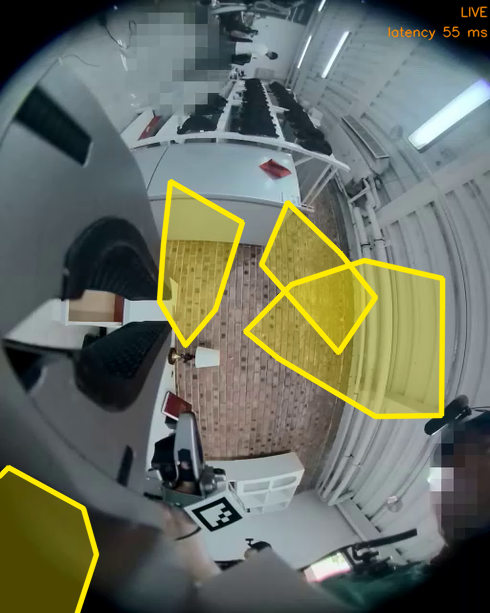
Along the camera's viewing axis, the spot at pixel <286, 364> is 1.2 m out.
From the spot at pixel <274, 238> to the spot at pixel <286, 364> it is 1.2 m.
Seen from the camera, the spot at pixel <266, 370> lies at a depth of 1.2 m.
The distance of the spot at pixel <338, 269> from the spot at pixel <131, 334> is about 1.8 m.
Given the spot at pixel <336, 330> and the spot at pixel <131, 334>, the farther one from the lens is the spot at pixel <336, 330>.
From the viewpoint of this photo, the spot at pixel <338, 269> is 1.4 m away.
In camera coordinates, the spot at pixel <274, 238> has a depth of 1.3 m.
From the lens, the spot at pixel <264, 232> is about 1.0 m away.
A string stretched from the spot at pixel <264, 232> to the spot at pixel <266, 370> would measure 1.1 m.
